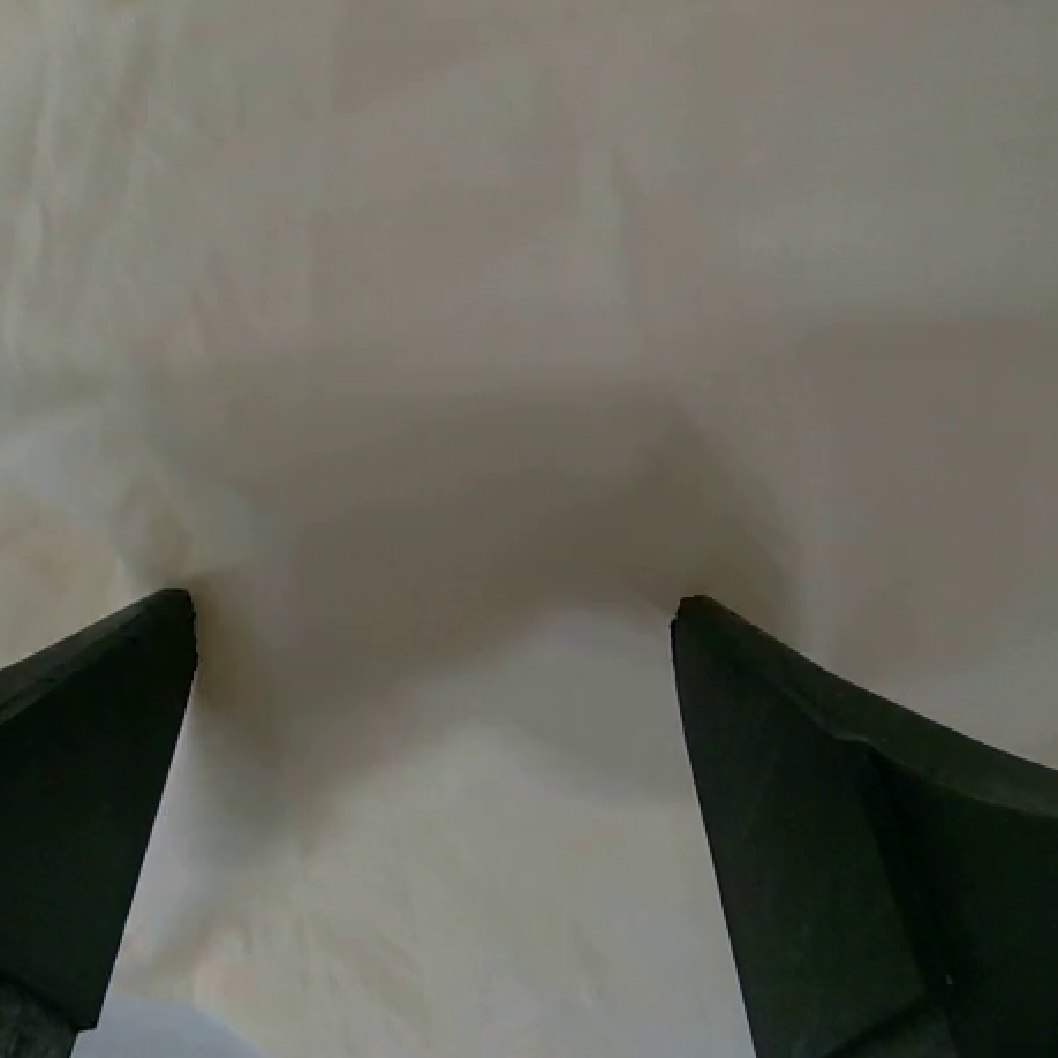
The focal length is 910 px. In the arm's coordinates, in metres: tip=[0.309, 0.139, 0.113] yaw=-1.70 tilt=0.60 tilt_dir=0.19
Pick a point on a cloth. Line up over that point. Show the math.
Cloth: at (441, 310)
Where the gripper would land: (435, 606)
Gap right in the image ≈ 0.001 m
Gap up in the image ≈ 0.049 m
Image right, in the arm's axes = (cos(yaw), sin(yaw)) = (cos(-1.70), sin(-1.70)) = (-0.129, -0.992)
Image up, in the arm's axes = (-sin(yaw), cos(yaw)) = (0.992, -0.129)
Move = gap right × image right + gap up × image up = 0.001 × (-0.129, -0.992) + 0.049 × (0.992, -0.129) = (0.048, -0.007) m
Target = tip + move = (0.309, 0.139) + (0.048, -0.007) = (0.357, 0.132) m
Length of the move = √(0.048² + (-0.007)²) = 0.049 m
Lined up to begin with (within 0.02 m)? 0.049 ≥ 0.02, so no
